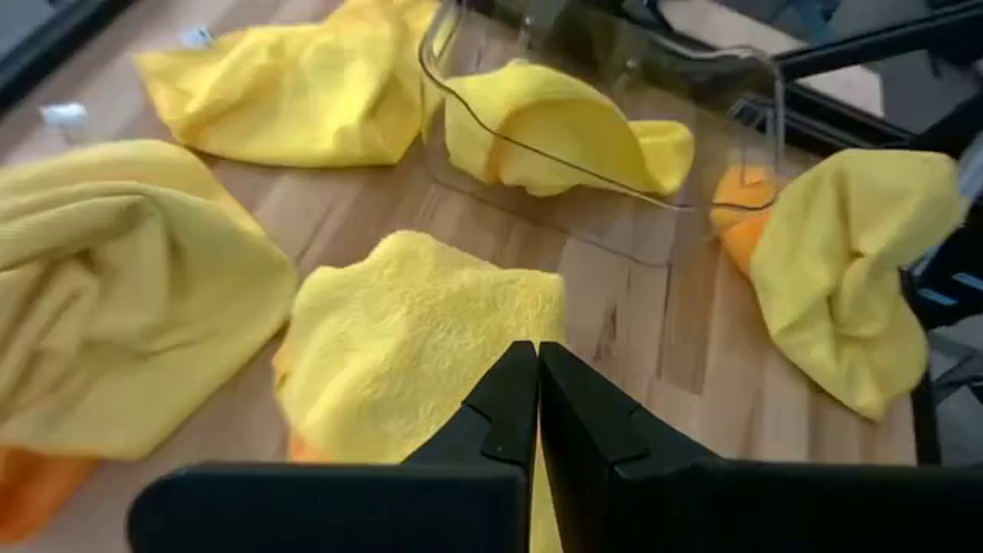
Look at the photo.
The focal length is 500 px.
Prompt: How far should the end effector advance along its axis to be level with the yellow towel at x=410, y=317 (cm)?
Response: 14.7cm.

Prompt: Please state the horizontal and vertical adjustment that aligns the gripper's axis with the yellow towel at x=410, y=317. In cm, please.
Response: Left by 5.6cm, down by 5.3cm.

